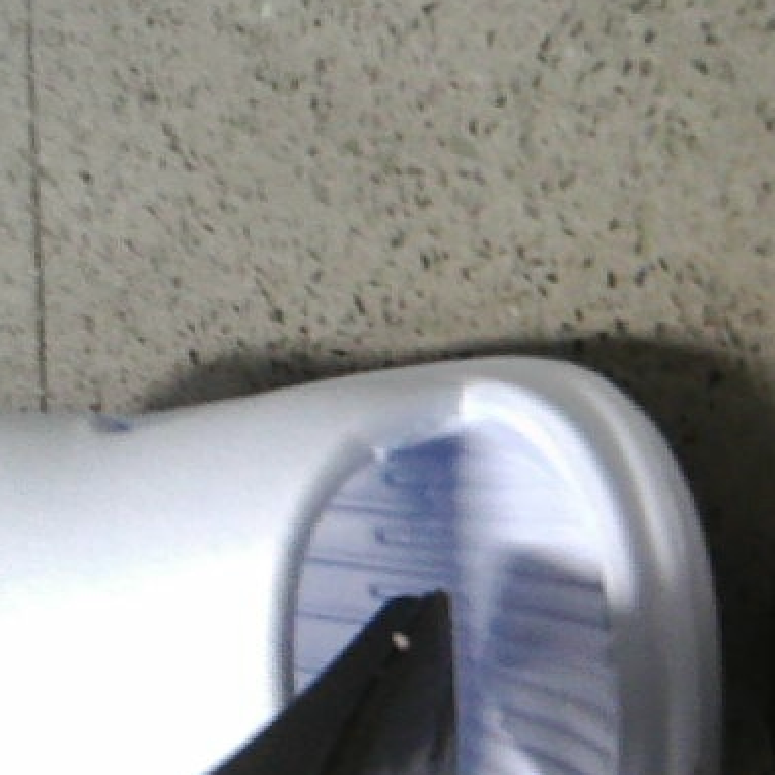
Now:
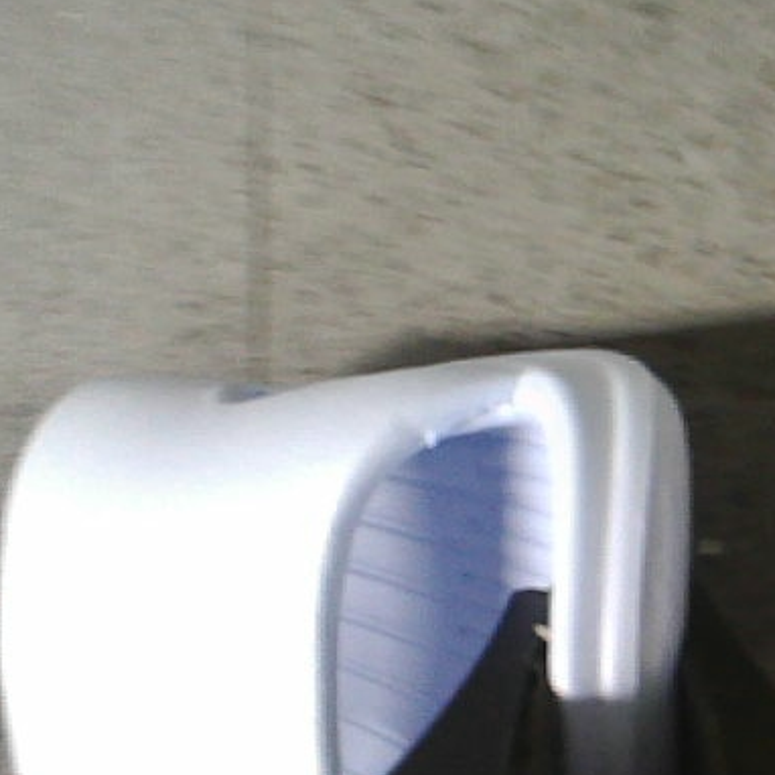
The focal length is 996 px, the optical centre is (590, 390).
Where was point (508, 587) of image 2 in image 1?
moved
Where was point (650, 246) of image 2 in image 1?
[429, 249]
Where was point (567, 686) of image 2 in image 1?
moved
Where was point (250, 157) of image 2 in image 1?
[28, 168]
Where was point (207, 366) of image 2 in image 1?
out of view
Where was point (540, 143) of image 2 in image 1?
[314, 137]
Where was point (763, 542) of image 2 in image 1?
hidden
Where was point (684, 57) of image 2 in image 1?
[455, 34]
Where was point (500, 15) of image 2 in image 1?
out of view
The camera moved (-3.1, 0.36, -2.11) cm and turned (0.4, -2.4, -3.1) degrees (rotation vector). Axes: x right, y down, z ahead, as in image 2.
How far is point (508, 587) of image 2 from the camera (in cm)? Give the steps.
Same point in image 1: it moved, so can't triangulate
Depth by eye: about 14.8 cm
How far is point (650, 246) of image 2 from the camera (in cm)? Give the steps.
Same point in image 1: (429, 249)
Lens distortion: small
With the camera's turn undone = (429, 249) rotated by (-0.4, 2.4, 3.1) degrees = (479, 250)
Disparity in x = 479 - 650 = -171 px
Pixels from centre = 479 - 590 = -111 px
Depth = (focal length * move right - pixels from centre * move ahead) / disparity = (996 * (-3.1) - (-111) * (-2.11)) / (-171) = (-3087.6 - 234.21) / (-171) = -3321.81 / (-171) = 19.4 cm
